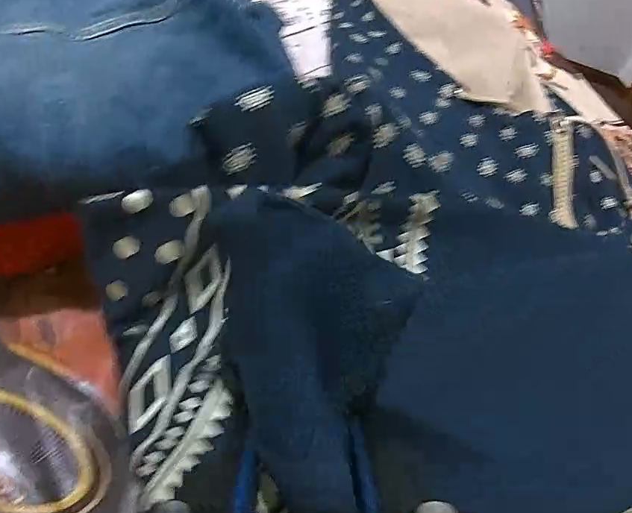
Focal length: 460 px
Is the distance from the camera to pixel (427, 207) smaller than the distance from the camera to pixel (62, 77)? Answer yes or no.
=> No
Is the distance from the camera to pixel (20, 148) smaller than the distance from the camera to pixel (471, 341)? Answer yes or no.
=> Yes
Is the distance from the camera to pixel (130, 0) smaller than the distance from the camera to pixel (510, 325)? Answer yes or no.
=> No
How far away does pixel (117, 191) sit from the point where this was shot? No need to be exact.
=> About 0.17 meters
